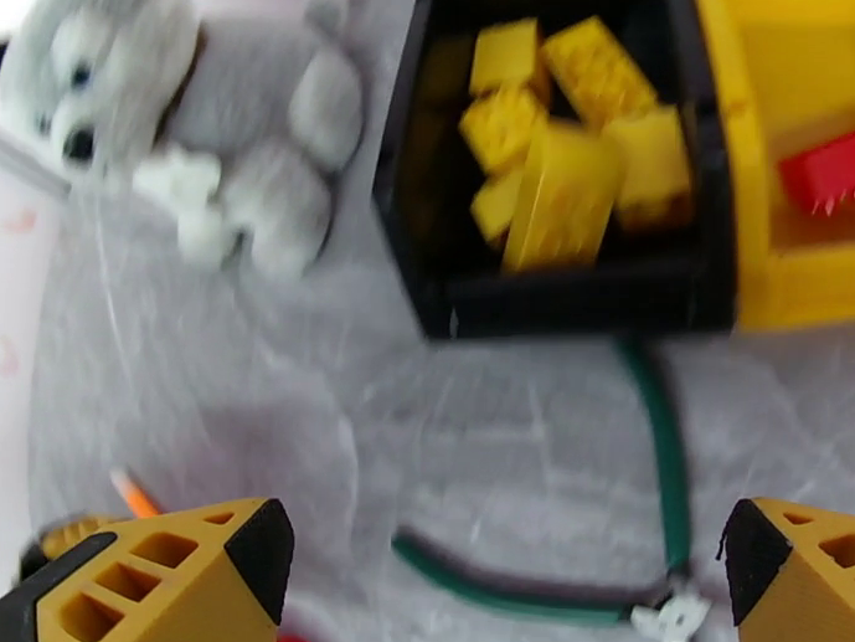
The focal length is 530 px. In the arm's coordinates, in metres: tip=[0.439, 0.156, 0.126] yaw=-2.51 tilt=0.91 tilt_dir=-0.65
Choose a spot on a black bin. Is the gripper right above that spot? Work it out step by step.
Black bin: pixel (668, 282)
Spot straight below the gripper: (610, 501)
Error right in the image ~ 0.030 m
Error up in the image ~ 0.073 m
Image right, in the arm's axes = (cos(yaw), sin(yaw)) = (cos(-2.51), sin(-2.51)) = (-0.807, -0.590)
Image up, in the arm's axes = (-sin(yaw), cos(yaw)) = (0.590, -0.807)
Move = error right * image right + error up * image up = 0.030 * (-0.807, -0.590) + 0.073 * (0.590, -0.807) = (0.019, -0.077) m
New position = tip + move = (0.439, 0.156) + (0.019, -0.077) = (0.458, 0.079) m
Distance to move = sqrt(0.019**2 + (-0.077)**2) = 0.079 m
Lined up (within 0.02 m)? 0.079 >= 0.02, so no
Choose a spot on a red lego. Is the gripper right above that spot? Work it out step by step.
Red lego: pixel (837, 171)
Spot straight below the gripper: (610, 501)
Error right in the image ~ 0.104 m
Error up in the image ~ 0.111 m
Image right, in the arm's axes = (cos(yaw), sin(yaw)) = (cos(-2.51), sin(-2.51)) = (-0.807, -0.590)
Image up, in the arm's axes = (-sin(yaw), cos(yaw)) = (0.590, -0.807)
Move = error right * image right + error up * image up = 0.104 * (-0.807, -0.590) + 0.111 * (0.590, -0.807) = (-0.018, -0.151) m
New position = tip + move = (0.439, 0.156) + (-0.018, -0.151) = (0.421, 0.005) m
Distance to move = sqrt((-0.018)**2 + (-0.151)**2) = 0.152 m
Lined up (within 0.02 m)? 0.152 >= 0.02, so no
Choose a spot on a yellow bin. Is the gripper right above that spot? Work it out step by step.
Yellow bin: pixel (837, 32)
Spot straight below the gripper: (610, 501)
Error right in the image ~ 0.151 m
Error up in the image ~ 0.213 m
Image right, in the arm's axes = (cos(yaw), sin(yaw)) = (cos(-2.51), sin(-2.51)) = (-0.807, -0.590)
Image up, in the arm's axes = (-sin(yaw), cos(yaw)) = (0.590, -0.807)
Move = error right * image right + error up * image up = 0.151 * (-0.807, -0.590) + 0.213 * (0.590, -0.807) = (0.004, -0.261) m
New position = tip + move = (0.439, 0.156) + (0.004, -0.261) = (0.443, -0.105) m
Distance to move = sqrt(0.004**2 + (-0.261)**2) = 0.261 m
Lined up (within 0.02 m)? 0.261 >= 0.02, so no
